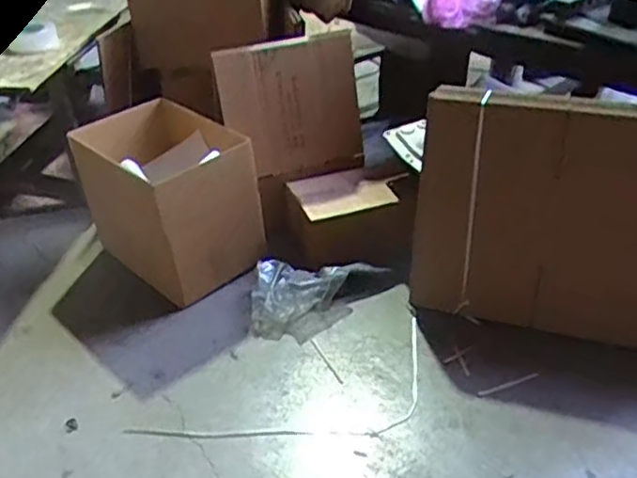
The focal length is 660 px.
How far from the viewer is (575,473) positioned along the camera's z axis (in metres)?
1.00

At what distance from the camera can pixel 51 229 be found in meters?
1.75

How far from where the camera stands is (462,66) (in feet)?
6.22

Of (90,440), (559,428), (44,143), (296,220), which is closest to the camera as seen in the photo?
(559,428)

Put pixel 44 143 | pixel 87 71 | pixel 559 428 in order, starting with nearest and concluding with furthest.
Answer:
pixel 559 428, pixel 44 143, pixel 87 71

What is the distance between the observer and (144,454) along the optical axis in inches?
44.98

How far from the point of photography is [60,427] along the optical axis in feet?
3.95

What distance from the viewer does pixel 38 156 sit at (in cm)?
209.4

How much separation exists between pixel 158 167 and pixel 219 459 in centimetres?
75.7

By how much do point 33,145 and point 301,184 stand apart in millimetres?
1066

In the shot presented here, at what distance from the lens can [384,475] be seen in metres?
1.07

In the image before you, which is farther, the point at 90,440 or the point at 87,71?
the point at 87,71

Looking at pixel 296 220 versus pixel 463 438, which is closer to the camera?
pixel 463 438

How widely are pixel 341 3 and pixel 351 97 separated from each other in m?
0.52

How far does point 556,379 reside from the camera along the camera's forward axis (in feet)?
3.64

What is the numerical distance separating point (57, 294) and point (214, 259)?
37.6 cm

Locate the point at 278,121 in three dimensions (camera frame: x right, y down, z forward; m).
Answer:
(-0.101, -0.295, 1.654)

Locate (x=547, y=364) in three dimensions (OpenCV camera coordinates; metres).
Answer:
(0.389, 0.214, 1.116)

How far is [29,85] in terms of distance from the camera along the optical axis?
1521mm

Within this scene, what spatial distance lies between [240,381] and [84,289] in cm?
50.4

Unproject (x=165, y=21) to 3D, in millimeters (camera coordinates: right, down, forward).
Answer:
(-381, -543, 1636)

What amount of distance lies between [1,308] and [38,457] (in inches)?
19.50
